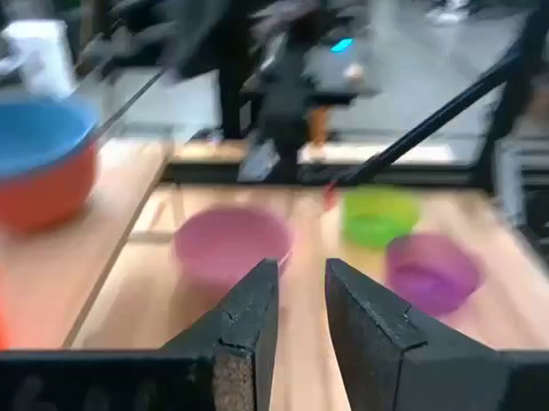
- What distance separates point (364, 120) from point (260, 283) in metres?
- approx. 3.07 m
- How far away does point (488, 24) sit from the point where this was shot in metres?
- approx. 5.45 m
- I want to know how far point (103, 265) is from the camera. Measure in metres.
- approx. 0.31 m
